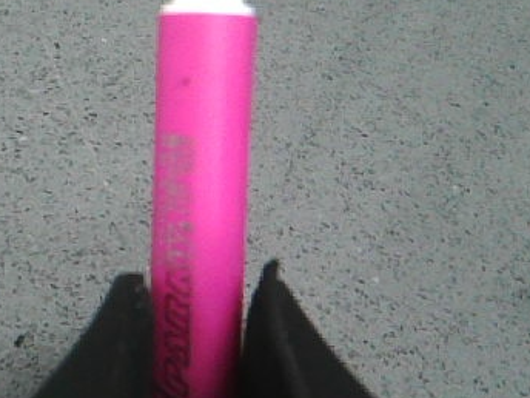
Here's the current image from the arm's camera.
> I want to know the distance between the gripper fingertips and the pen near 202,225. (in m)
About 0.024 meters from the pen near 202,225.
